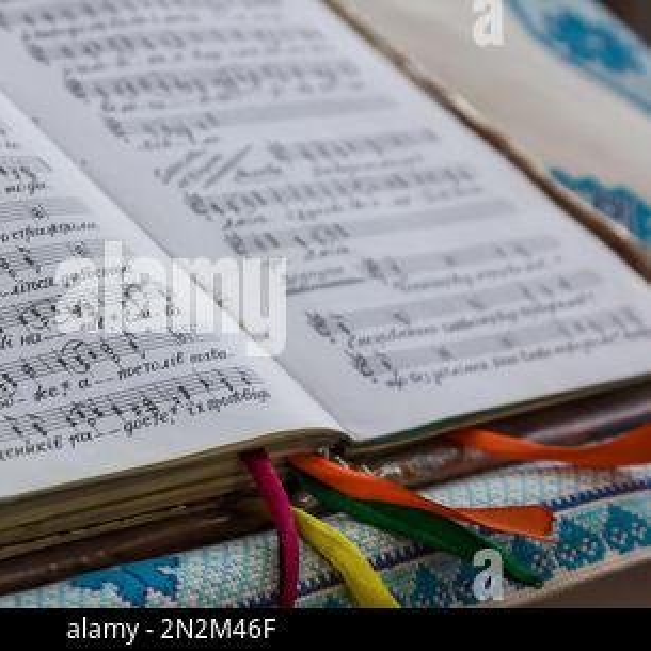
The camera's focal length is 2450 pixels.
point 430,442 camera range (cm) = 92.4
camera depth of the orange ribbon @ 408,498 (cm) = 86.8
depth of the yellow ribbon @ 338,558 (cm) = 85.6
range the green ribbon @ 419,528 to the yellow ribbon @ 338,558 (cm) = 3.7
